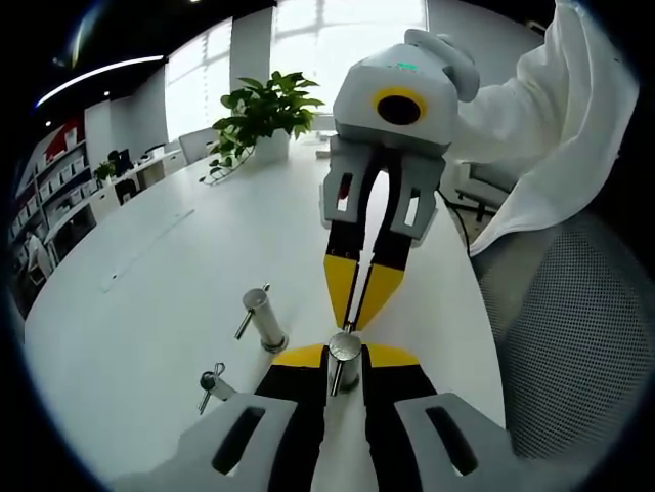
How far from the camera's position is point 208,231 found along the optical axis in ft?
1.140

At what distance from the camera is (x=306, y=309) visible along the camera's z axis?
8.66 inches

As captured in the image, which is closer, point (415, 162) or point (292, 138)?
point (415, 162)

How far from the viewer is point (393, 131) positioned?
0.370 ft

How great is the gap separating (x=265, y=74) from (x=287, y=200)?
252.5cm

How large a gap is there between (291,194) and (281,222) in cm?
13.1

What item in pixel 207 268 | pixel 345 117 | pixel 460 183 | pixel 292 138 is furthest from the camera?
pixel 460 183

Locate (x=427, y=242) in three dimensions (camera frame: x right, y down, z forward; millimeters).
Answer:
(135, -12, 320)

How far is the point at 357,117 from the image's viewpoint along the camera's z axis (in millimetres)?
107

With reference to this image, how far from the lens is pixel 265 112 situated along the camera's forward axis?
61.0 centimetres

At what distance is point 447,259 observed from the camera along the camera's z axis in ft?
0.940

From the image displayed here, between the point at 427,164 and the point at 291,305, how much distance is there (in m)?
0.187

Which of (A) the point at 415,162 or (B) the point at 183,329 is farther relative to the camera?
(B) the point at 183,329

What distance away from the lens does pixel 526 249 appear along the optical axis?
212mm

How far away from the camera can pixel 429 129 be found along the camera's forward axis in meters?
0.102

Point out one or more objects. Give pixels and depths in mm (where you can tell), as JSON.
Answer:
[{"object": "potted plant", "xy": [263, 109], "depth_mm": 608}, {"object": "mesh office chair", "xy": [574, 337]}, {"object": "thin cotter pin", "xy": [348, 326], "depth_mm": 136}, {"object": "upright metal pin", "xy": [343, 361], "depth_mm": 114}]

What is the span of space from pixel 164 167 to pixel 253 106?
2608 millimetres

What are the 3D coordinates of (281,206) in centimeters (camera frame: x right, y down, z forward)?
(-11.9, -8.7, 41.8)
